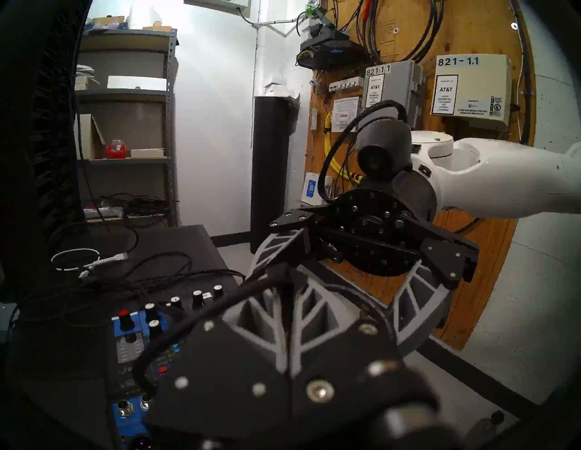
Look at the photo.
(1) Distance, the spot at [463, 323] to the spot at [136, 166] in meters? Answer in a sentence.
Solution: The spot at [463, 323] and the spot at [136, 166] are 2.03 m apart.
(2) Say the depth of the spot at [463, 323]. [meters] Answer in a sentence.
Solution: From the viewpoint of this photo, the spot at [463, 323] is 0.80 m away.
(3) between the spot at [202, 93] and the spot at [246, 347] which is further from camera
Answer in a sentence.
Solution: Of the spot at [202, 93] and the spot at [246, 347], the camera is farther from the spot at [202, 93].
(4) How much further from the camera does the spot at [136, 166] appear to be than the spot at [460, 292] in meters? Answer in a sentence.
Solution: The range offset of the spot at [136, 166] beyond the spot at [460, 292] is 0.58 m.
